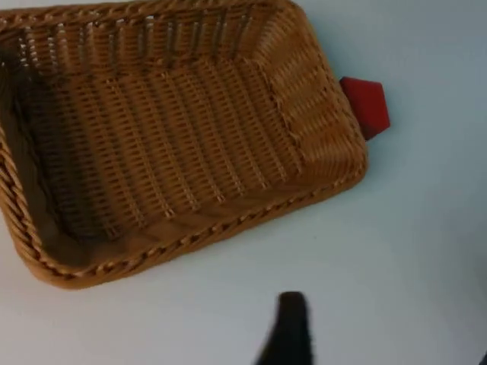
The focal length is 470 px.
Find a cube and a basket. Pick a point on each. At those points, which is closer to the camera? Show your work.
Cube: at (365, 106), depth ≈ 48.9 cm
Basket: at (191, 232), depth ≈ 34.0 cm
Depths: 34.0 < 48.9
Closer to the camera: basket
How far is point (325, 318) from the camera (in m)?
0.432
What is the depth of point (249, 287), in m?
0.413
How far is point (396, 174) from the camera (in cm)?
53.3
